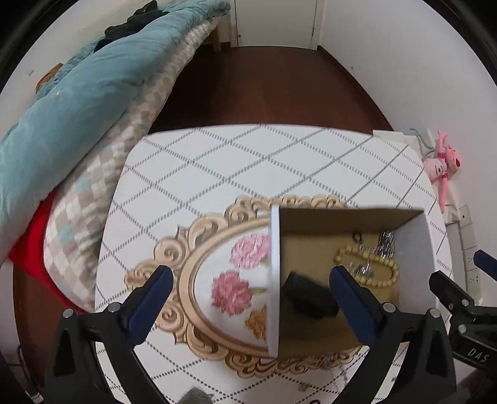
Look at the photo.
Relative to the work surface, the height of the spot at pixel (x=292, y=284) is 5.5 centimeters.
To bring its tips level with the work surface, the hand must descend 7.5 centimeters.
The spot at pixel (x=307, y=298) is 5.5 centimeters above the work surface.
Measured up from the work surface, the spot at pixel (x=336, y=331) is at 0.0 centimeters.
